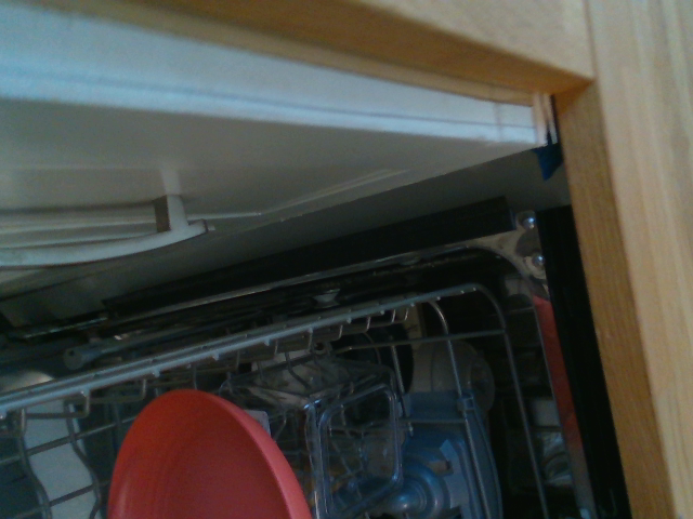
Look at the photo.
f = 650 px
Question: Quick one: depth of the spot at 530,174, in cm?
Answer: 41.9

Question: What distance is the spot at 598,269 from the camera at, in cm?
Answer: 36.6

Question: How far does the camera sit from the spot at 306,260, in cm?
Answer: 53.3

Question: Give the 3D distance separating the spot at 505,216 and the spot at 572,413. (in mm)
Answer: 136

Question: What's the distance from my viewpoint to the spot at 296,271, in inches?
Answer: 21.3

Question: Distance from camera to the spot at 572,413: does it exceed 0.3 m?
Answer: Yes

